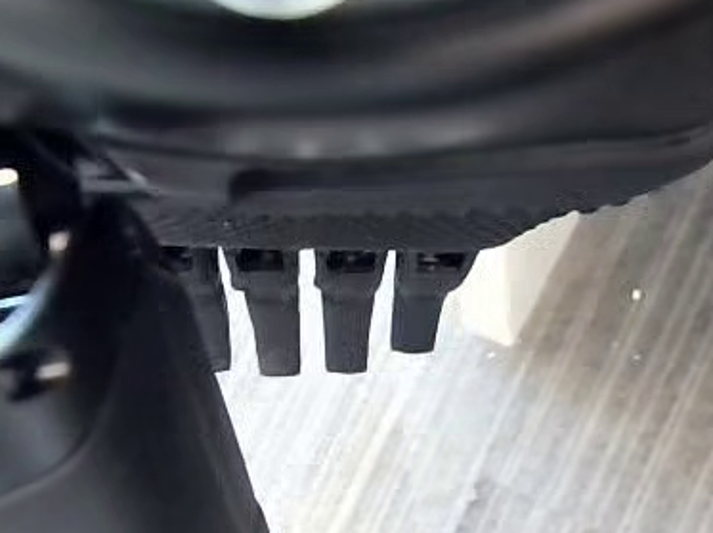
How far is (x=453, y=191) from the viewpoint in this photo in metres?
0.067

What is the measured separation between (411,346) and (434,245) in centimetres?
9.4

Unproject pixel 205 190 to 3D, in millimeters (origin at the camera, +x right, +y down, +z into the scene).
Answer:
(-16, -8, 62)

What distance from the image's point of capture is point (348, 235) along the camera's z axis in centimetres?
9.0

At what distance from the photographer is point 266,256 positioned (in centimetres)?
12.5

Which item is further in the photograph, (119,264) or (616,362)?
(616,362)

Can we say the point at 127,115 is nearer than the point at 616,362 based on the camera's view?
Yes

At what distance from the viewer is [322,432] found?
0.703 m

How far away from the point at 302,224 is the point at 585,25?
0.147 ft

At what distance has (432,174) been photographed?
6.3cm

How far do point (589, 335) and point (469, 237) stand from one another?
1.917 feet

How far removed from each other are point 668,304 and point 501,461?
0.787 ft

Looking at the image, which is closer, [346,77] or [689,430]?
[346,77]

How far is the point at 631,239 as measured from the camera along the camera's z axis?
0.638 metres

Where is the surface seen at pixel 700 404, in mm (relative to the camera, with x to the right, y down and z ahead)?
(342, 138, 578)

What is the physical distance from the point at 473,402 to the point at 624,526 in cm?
18.9

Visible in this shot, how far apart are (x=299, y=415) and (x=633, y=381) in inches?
15.18

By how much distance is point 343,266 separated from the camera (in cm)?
13.9

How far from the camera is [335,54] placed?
54 mm

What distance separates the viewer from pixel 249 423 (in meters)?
0.741

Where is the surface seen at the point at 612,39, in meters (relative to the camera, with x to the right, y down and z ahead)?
(0.024, -0.021, 0.056)
